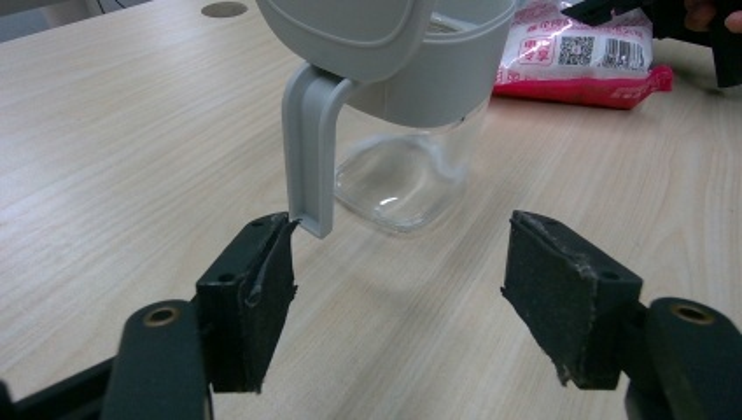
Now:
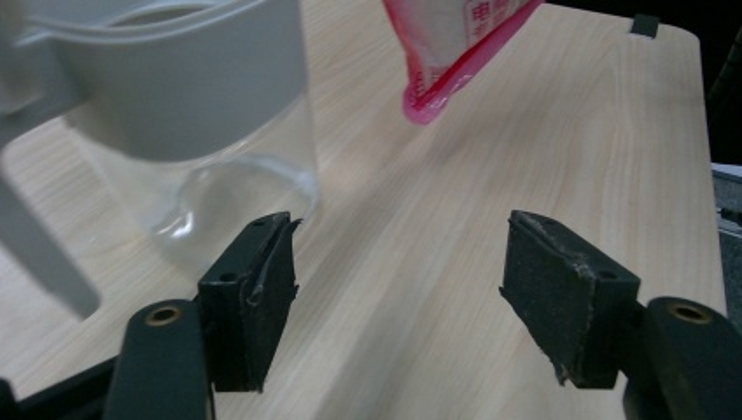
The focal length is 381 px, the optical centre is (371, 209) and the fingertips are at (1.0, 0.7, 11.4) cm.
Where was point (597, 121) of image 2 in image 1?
[696, 140]
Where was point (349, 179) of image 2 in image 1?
[482, 166]
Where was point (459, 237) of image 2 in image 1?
[581, 220]
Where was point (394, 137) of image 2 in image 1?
[516, 137]
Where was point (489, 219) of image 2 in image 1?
[605, 209]
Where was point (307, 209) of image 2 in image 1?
[451, 187]
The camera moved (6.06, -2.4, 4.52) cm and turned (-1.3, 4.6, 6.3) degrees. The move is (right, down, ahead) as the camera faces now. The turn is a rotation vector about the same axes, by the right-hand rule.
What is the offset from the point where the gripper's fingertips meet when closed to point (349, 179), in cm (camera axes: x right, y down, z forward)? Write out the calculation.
Match in image 1: (482, 166)
Lens distortion: small
Corrected for the turn = (482, 166) rotated by (1.3, -4.6, -6.3) degrees = (444, 148)
Disparity in x = 444 - 349 = 95 px
Pixels from centre = 444 - 371 = 73 px
Depth = (focal length × move right - pixels from centre × move ahead) / disparity = (381 × 6.06 - 73 × 4.52) / 95 = (2308.86 - 329.96) / 95 = 1978.9 / 95 = 20.8 cm
Right of the camera = (x - centre x) × depth / focal length = (349 - 371) × 20.8 / 381 = -1.2 cm
Down from the camera = (y - centre y) × depth / focal length = (179 - 209) × 20.8 / 381 = -1.6 cm
From the fingertips = (right, down, depth) - fingertips = (-1.2, -1.6, 20.8) - (1.0, 0.7, 11.4) = (-2.2, -2.3, 9.4) cm
Is that point where the fingertips would close? no
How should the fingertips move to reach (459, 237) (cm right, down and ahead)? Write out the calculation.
Match in image 1: (581, 220)
Lens distortion: small
Corrected for the turn = (581, 220) rotated by (1.3, -4.6, -6.3) degrees = (542, 191)
Disparity in x = 542 - 459 = 83 px
Pixels from centre = 542 - 371 = 171 px
Depth = (focal length × move right - pixels from centre × move ahead) / disparity = (381 × 6.06 - 171 × 4.52) / 83 = (2308.86 - 772.92) / 83 = 1535.94 / 83 = 18.5 cm
Right of the camera = (x - centre x) × depth / focal length = (459 - 371) × 18.5 / 381 = 4.3 cm
Down from the camera = (y - centre y) × depth / focal length = (237 - 209) × 18.5 / 381 = 1.4 cm
From the fingertips = (right, down, depth) - fingertips = (4.3, 1.4, 18.5) - (1.0, 0.7, 11.4) = (3.3, 0.7, 7.1) cm
Is that point where the fingertips would close? no
